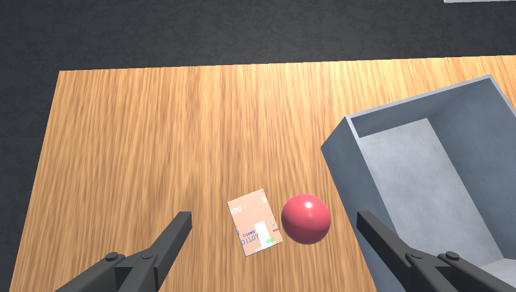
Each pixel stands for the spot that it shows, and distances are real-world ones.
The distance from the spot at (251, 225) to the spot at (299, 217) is 60 mm.
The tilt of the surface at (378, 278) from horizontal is 90°.
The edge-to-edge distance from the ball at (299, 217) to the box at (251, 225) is 5 mm.
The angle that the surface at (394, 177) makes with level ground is 0°.
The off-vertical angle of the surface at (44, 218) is 90°.
